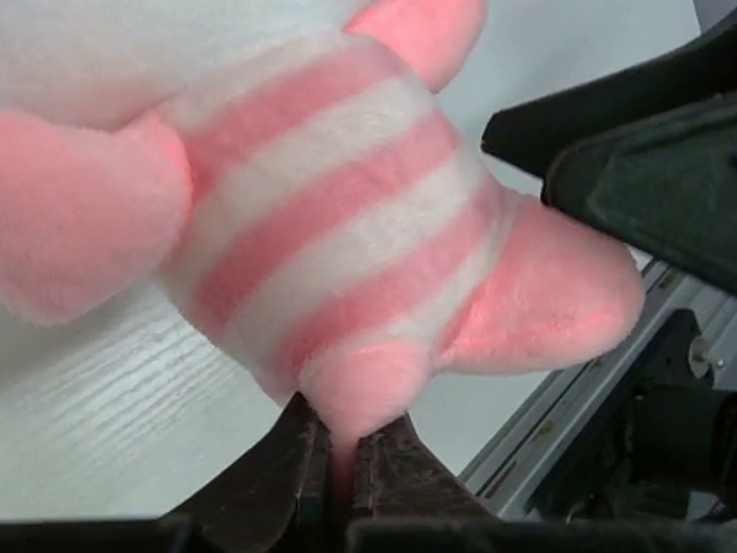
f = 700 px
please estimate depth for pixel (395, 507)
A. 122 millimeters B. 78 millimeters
B.
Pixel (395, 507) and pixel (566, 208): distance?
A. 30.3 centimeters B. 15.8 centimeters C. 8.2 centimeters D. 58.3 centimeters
C.
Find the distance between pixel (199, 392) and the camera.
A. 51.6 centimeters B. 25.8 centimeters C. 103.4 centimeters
B.
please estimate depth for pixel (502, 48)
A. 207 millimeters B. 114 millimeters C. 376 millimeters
C.
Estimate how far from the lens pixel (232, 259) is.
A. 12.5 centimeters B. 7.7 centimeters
A.
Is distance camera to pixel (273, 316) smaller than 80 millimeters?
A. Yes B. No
B.
